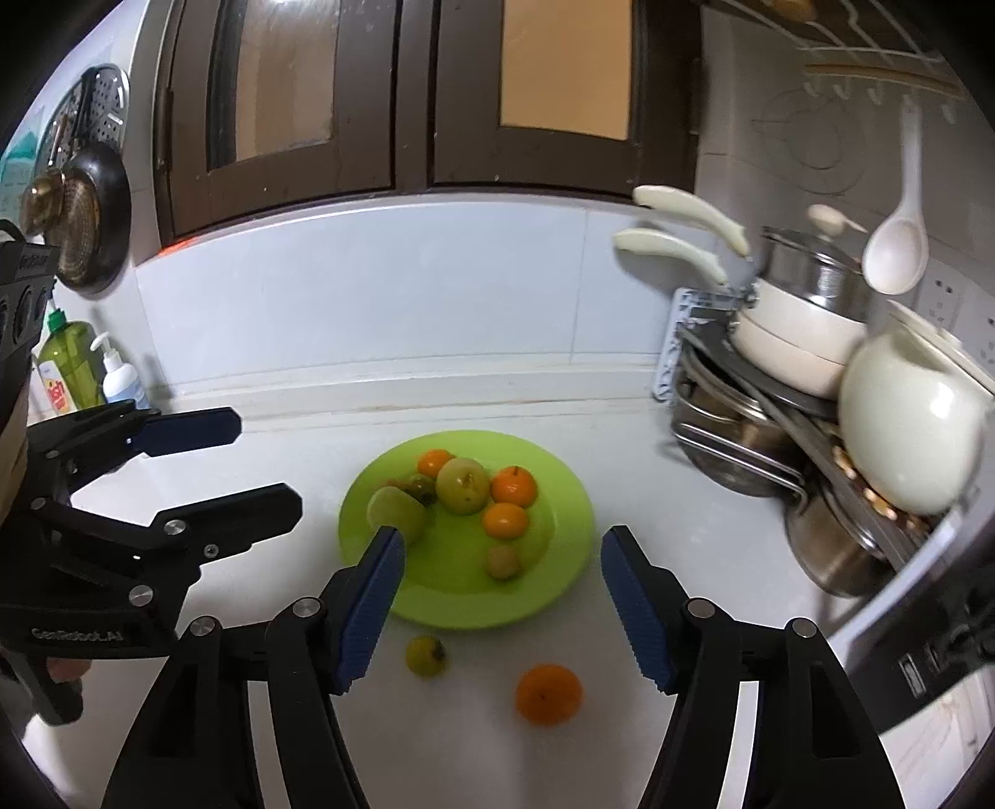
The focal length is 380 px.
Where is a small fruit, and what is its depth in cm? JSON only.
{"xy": [505, 521], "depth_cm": 30.1}
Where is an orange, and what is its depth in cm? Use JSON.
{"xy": [551, 692], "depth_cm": 18.7}
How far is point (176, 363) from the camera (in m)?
0.387
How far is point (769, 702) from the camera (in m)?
0.051
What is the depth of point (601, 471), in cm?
39.6
